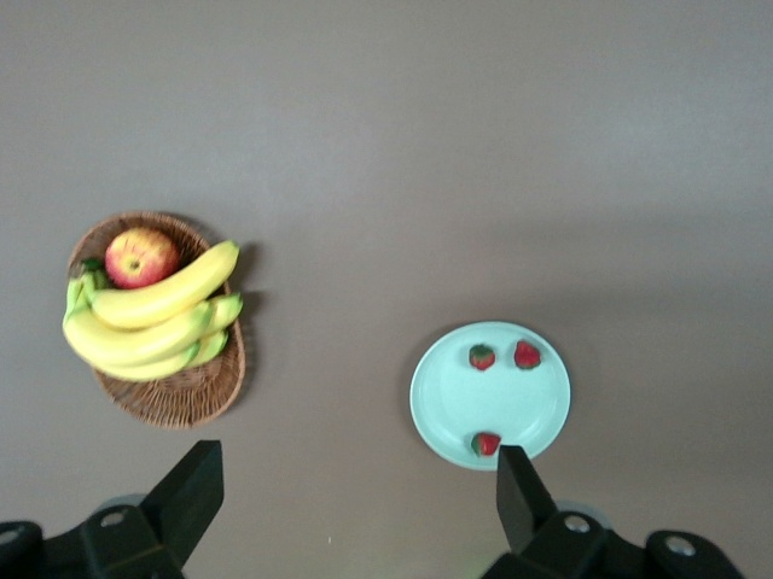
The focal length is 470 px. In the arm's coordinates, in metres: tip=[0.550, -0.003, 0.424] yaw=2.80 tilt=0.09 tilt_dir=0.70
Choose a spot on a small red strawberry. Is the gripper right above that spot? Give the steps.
Small red strawberry: at (527, 355)
Spot straight below the gripper: (398, 286)
Error right in the picture ~ 0.156 m
Error up in the picture ~ -0.085 m
Picture right, in the arm's axes = (cos(yaw), sin(yaw)) = (cos(2.80), sin(2.80)) = (-0.942, 0.335)
Picture up, in the arm's axes = (-sin(yaw), cos(yaw)) = (-0.335, -0.942)
Move = error right * picture right + error up * picture up = 0.156 * (-0.942, 0.335) + (-0.085) * (-0.335, -0.942) = (-0.118, 0.132) m
Target = tip + move = (0.550, -0.003) + (-0.118, 0.132) = (0.432, 0.129) m
Distance to move = sqrt((-0.118)**2 + 0.132**2) = 0.177 m
Lined up (within 0.02 m)? 0.177 >= 0.02, so no
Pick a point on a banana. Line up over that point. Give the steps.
Banana: at (146, 306)
Spot straight below the gripper: (398, 286)
Error right in the picture ~ -0.275 m
Error up in the picture ~ -0.005 m
Picture right, in the arm's axes = (cos(yaw), sin(yaw)) = (cos(2.80), sin(2.80)) = (-0.942, 0.335)
Picture up, in the arm's axes = (-sin(yaw), cos(yaw)) = (-0.335, -0.942)
Move = error right * picture right + error up * picture up = -0.275 * (-0.942, 0.335) + (-0.005) * (-0.335, -0.942) = (0.261, -0.087) m
Target = tip + move = (0.550, -0.003) + (0.261, -0.087) = (0.811, -0.090) m
Distance to move = sqrt(0.261**2 + (-0.087)**2) = 0.275 m
Lined up before moving (within 0.02 m)? 0.275 >= 0.02, so no
